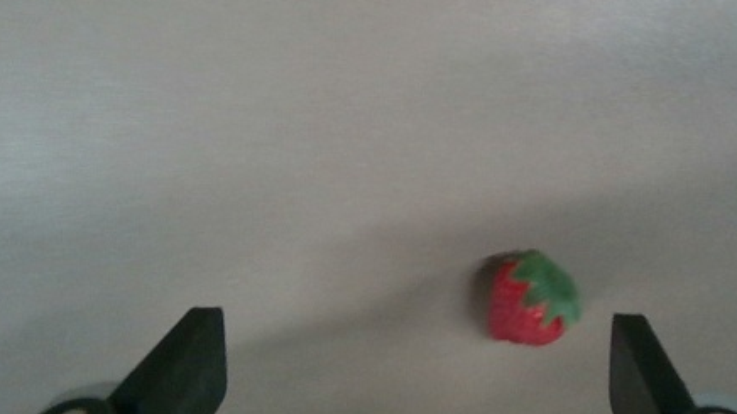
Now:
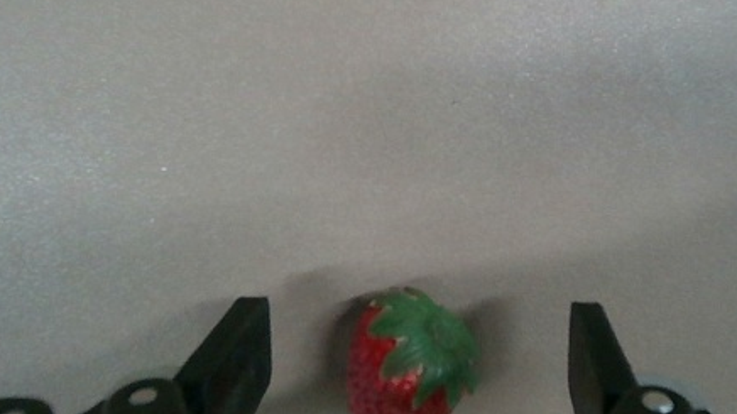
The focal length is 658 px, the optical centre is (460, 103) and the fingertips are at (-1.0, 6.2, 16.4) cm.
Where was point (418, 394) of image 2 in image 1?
[544, 321]
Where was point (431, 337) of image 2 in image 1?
[551, 283]
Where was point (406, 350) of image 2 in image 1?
[536, 291]
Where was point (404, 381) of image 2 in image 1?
[536, 310]
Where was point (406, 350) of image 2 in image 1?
[536, 291]
